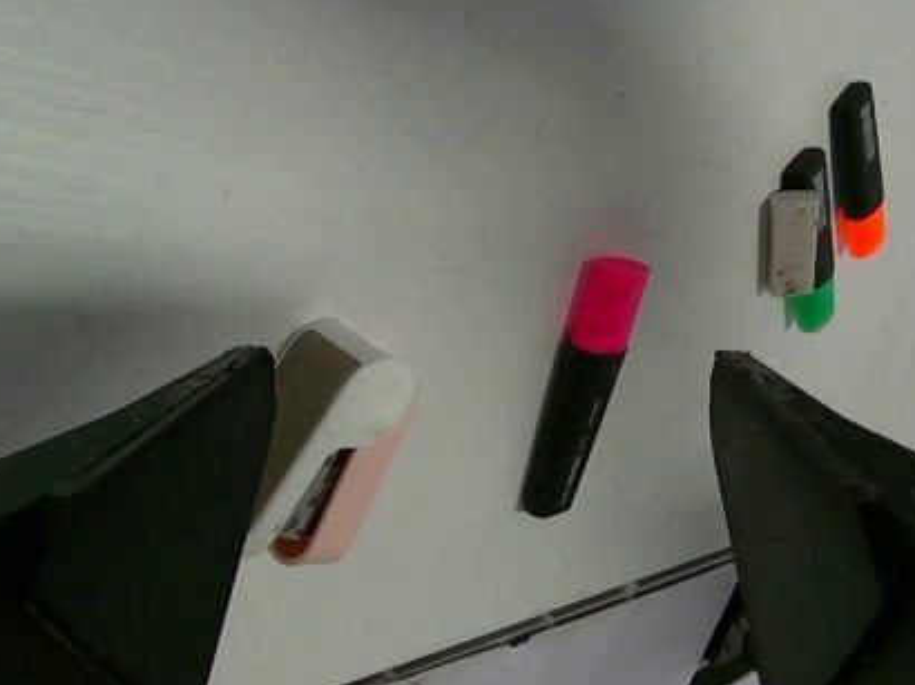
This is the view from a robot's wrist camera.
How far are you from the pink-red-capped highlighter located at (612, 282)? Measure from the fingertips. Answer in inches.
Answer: It measures 6.7in.
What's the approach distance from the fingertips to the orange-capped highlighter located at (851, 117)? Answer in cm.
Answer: Something like 24.0cm.
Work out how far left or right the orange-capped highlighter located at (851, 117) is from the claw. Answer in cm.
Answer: Best guess: 16.2cm right.
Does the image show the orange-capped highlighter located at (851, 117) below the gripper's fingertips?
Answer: No.
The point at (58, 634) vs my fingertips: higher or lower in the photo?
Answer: In the photo, the point at (58, 634) appears lower than the fingertips.
